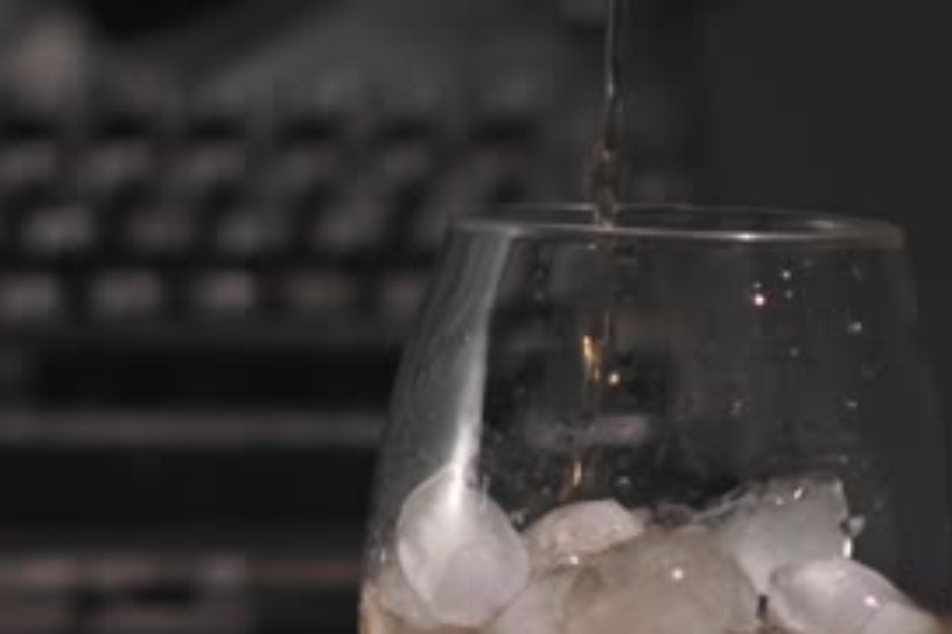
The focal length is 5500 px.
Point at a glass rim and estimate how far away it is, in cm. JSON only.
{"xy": [684, 225], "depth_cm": 88.5}
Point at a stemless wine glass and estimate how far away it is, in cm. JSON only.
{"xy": [663, 530], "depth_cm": 85.1}
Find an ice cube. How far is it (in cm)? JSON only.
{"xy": [659, 614], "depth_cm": 83.3}
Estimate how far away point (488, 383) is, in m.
0.861
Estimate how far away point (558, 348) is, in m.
0.862
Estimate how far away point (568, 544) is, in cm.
84.8
